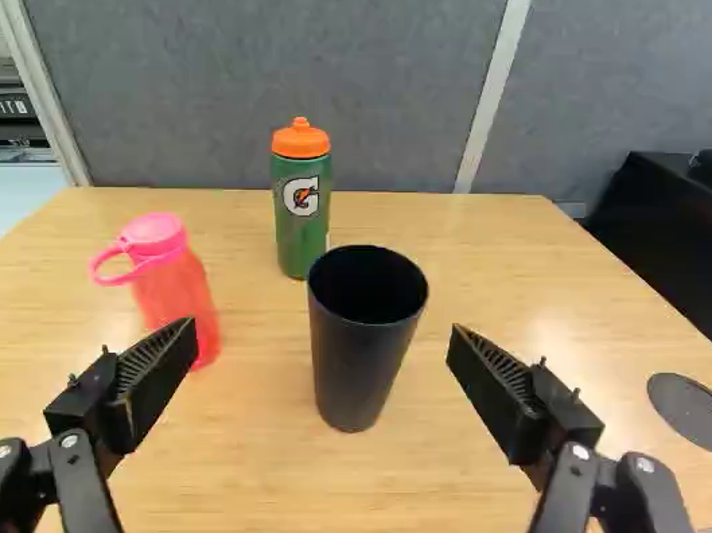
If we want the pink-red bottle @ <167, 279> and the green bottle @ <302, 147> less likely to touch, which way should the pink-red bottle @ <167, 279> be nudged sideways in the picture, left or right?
Left.
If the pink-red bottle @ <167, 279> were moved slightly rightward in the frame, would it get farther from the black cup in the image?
No.
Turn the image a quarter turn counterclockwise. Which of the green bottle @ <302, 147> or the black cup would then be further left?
The green bottle.
